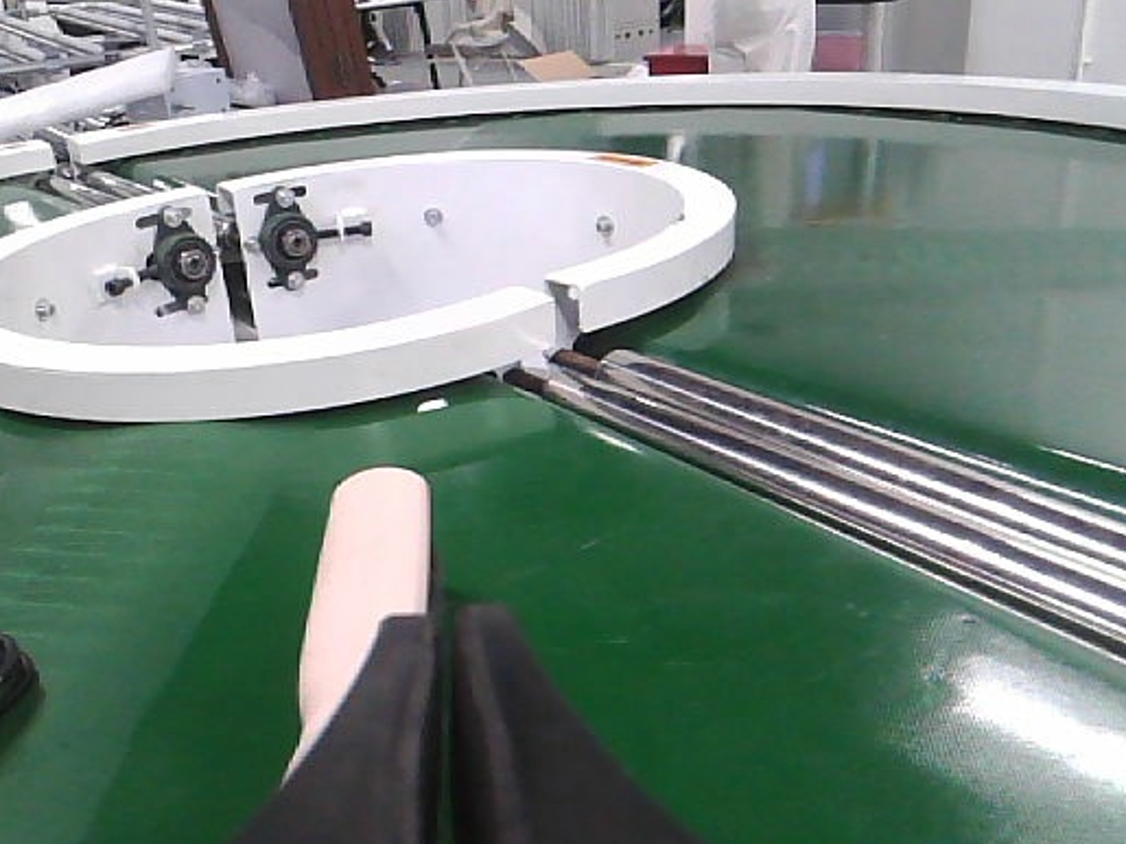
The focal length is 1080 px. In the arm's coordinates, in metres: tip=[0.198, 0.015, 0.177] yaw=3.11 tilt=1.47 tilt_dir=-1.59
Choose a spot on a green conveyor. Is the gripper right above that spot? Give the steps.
Green conveyor: pixel (901, 751)
Going straight down, the gripper lands: below the picture
Gap right in the picture ~ 0.133 m
Gap up in the picture ~ 0.161 m
Picture right, in the arm's axes = (cos(yaw), sin(yaw)) = (cos(3.11), sin(3.11)) = (-1.000, 0.032)
Picture up, in the arm's axes = (-sin(yaw), cos(yaw)) = (-0.032, -1.000)
Move = gap right * picture right + gap up * picture up = 0.133 * (-1.000, 0.032) + 0.161 * (-0.032, -1.000) = (-0.138, -0.157) m
Target = tip + move = (0.198, 0.015) + (-0.138, -0.157) = (0.060, -0.142) m
Length of the move = sqrt((-0.138)**2 + (-0.157)**2) = 0.209 m
Lined up (within 0.02 m)? 0.209 >= 0.02, so no
